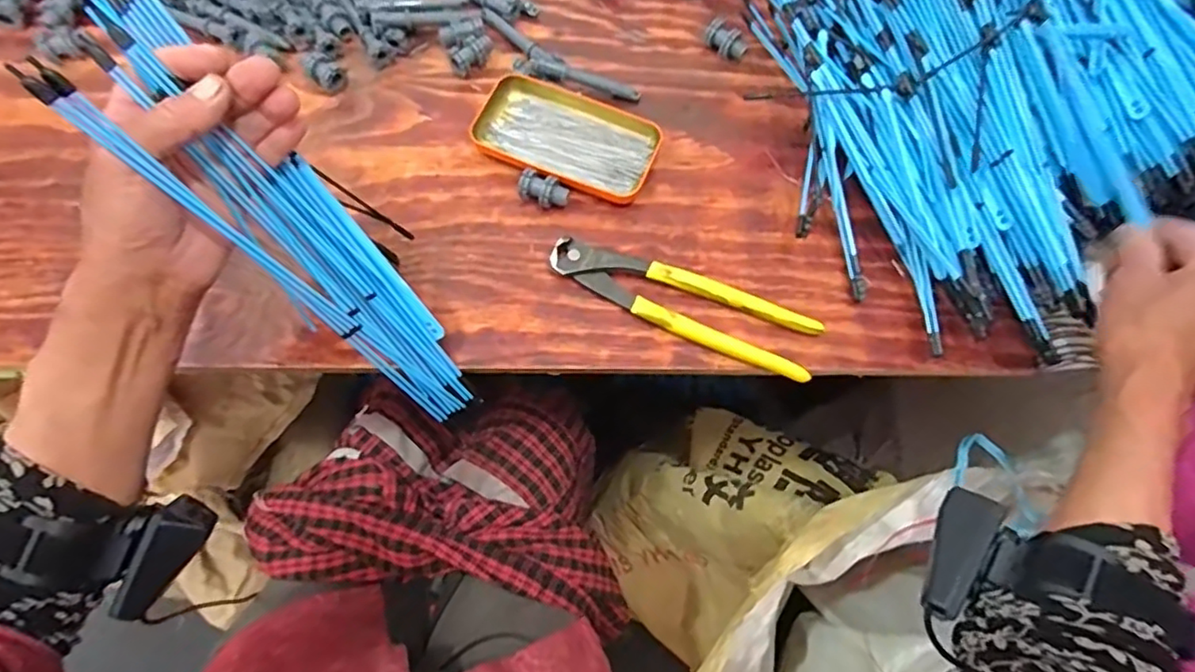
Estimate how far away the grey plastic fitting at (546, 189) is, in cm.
48.5
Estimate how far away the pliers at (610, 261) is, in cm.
45.7
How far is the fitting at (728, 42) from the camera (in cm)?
54.0
